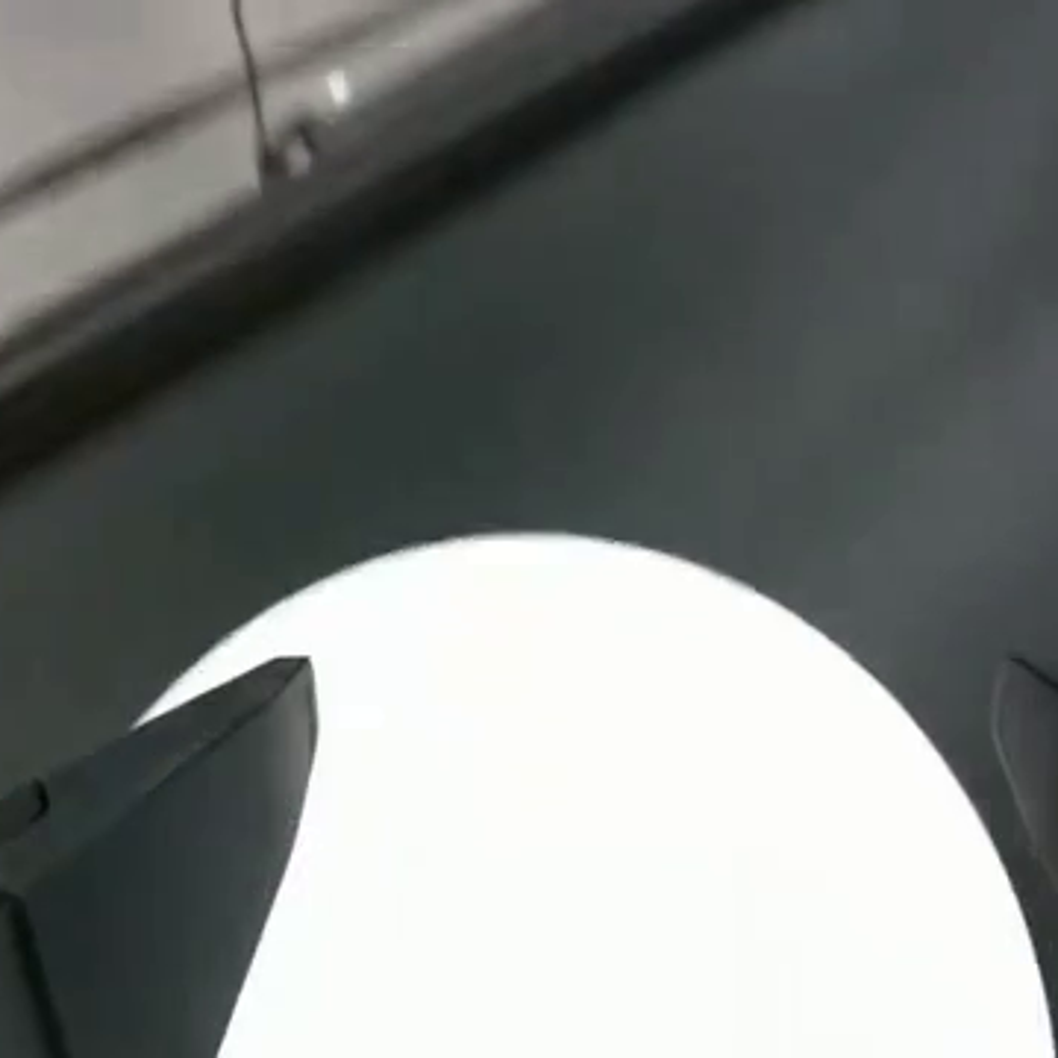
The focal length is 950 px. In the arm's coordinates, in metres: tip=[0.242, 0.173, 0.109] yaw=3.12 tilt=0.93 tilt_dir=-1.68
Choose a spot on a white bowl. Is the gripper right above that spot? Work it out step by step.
White bowl: at (568, 794)
Going straight down, the gripper lands at: (557, 926)
Gap right in the image ≈ -0.001 m
Gap up in the image ≈ 0.017 m
Image right, in the arm's axes = (cos(yaw), sin(yaw)) = (cos(3.12), sin(3.12)) = (-1.000, 0.022)
Image up, in the arm's axes = (-sin(yaw), cos(yaw)) = (-0.022, -1.000)
Move = gap right · image right + gap up · image up = -0.001 · (-1.000, 0.022) + 0.017 · (-0.022, -1.000) = (0.001, -0.017) m
Goal = tip + move = (0.242, 0.173) + (0.001, -0.017) = (0.243, 0.156) m
Length of the move = √(0.001² + (-0.017)²) = 0.017 m
Lined up (within 0.02 m)? 0.017 < 0.02, so yes
